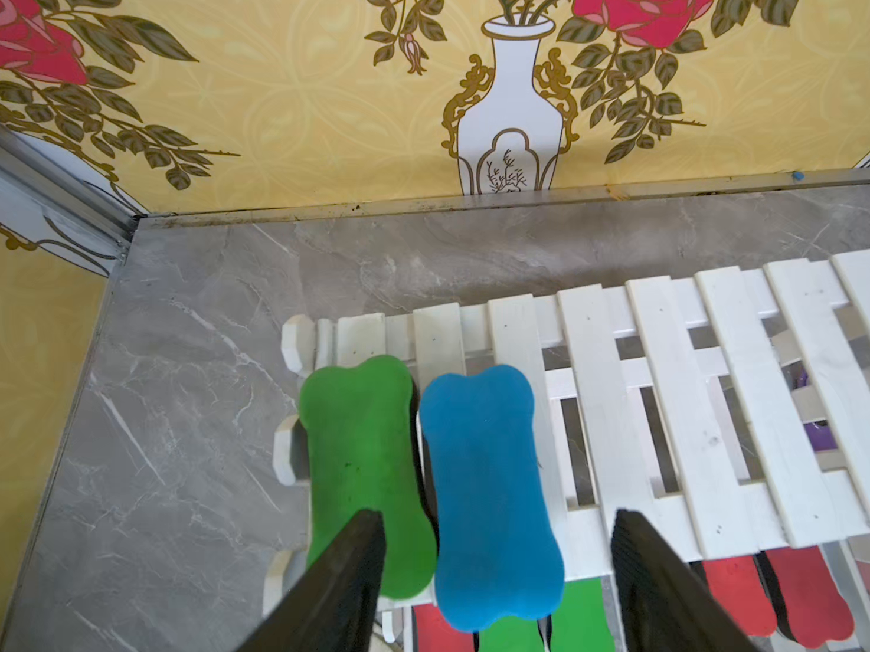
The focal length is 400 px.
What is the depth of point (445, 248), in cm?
50.4
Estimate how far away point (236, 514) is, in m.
0.40
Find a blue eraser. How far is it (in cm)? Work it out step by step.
Position in the image: (498, 576)
Edges: (437, 507), (541, 489)
Span in pixels = sqrt((541 - 437)**2 + (507 - 489)**2) = 106 px
Actual span ~ 3.3 cm
Distance from the camera = focal length * actual span / span in pixels = 400 * 3.3 / 106 = 12.5 cm
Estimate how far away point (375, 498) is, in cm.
12.3
